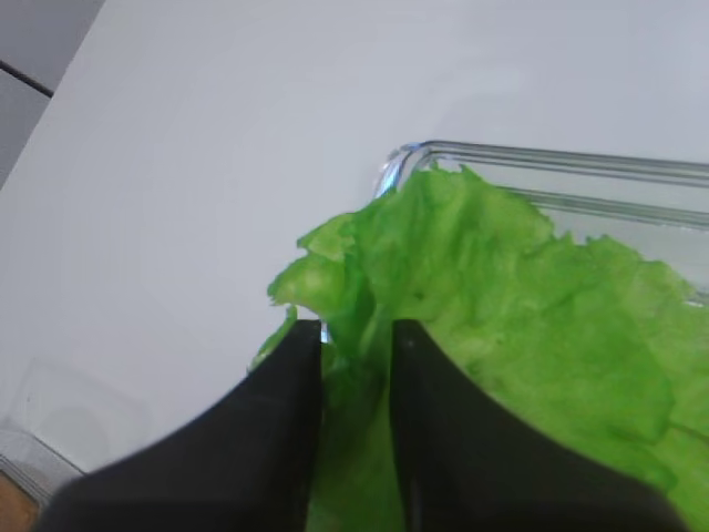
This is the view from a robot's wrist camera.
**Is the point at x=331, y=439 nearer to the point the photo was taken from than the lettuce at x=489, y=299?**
yes

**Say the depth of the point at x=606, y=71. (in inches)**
8.5 inches

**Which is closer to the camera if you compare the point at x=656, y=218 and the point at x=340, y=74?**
the point at x=656, y=218

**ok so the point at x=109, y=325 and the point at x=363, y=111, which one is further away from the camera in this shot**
the point at x=109, y=325

